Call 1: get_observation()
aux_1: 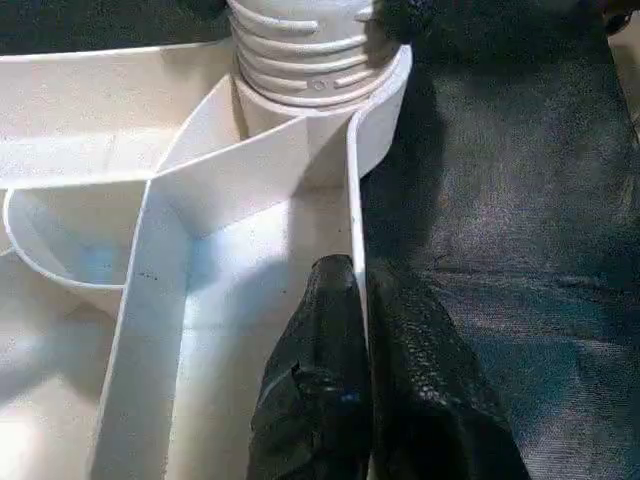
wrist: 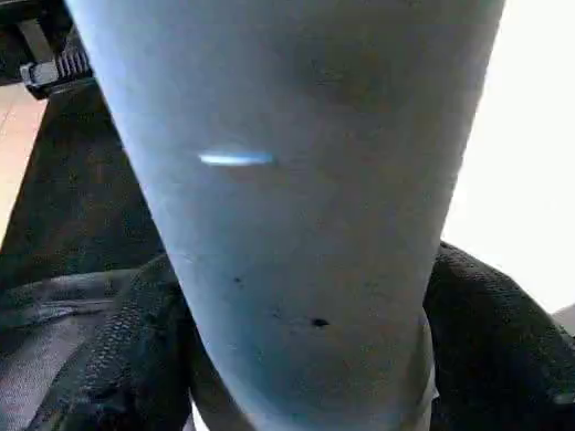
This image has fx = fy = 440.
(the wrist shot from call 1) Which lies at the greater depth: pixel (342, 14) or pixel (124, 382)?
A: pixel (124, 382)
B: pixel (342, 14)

A

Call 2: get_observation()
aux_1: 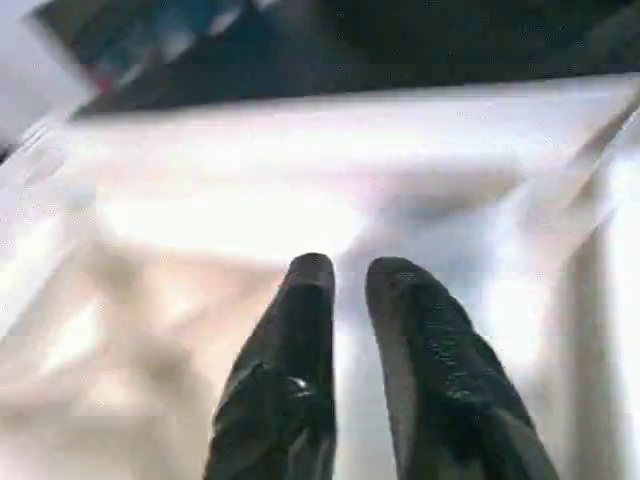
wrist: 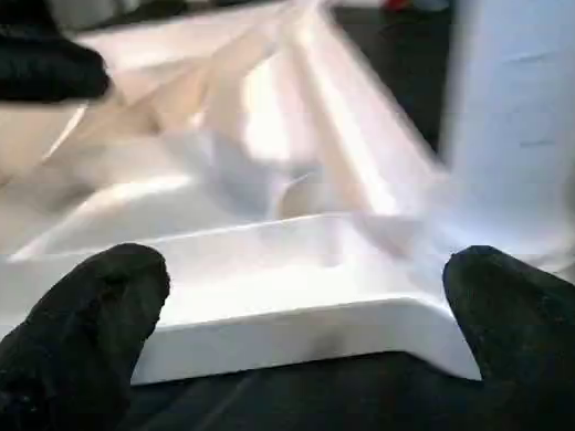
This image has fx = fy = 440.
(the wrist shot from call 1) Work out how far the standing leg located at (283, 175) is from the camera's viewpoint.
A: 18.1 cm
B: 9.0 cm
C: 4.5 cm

C

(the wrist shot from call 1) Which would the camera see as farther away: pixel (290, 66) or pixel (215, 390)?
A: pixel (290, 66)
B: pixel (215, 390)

B

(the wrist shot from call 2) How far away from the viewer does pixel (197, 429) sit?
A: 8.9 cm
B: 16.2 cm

B

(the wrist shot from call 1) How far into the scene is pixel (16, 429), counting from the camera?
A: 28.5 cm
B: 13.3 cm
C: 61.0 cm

B

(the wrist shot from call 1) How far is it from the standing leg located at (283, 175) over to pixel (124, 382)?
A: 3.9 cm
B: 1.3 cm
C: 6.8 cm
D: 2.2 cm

A

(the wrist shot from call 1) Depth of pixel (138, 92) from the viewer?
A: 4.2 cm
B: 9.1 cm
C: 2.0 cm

A

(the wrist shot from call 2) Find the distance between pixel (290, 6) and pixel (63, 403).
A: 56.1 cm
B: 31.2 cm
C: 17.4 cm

A

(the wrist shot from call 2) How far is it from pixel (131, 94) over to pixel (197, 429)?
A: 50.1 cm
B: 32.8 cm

B

